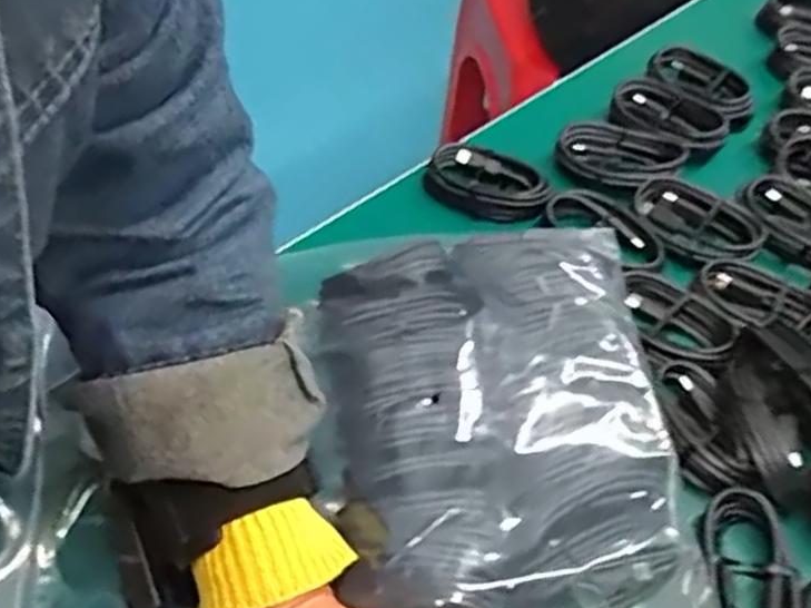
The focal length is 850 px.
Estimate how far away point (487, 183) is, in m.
0.502
